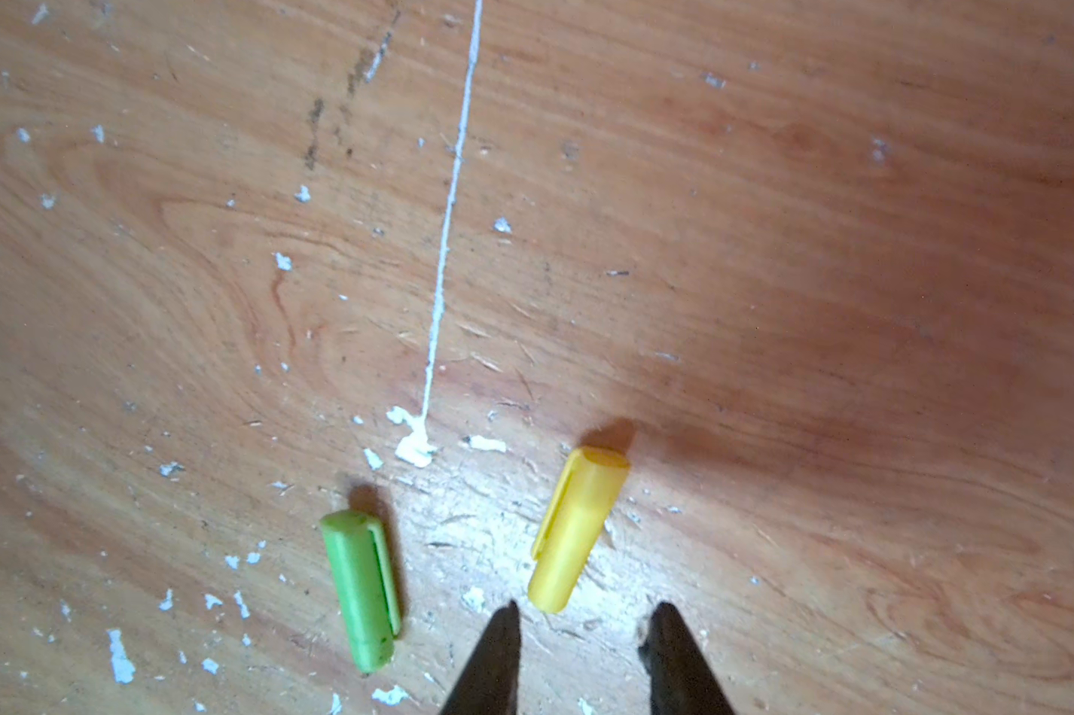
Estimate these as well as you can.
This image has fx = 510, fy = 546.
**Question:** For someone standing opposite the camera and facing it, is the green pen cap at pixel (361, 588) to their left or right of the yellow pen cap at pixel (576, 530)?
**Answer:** right

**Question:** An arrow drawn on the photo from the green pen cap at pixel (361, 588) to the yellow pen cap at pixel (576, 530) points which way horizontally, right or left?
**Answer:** right

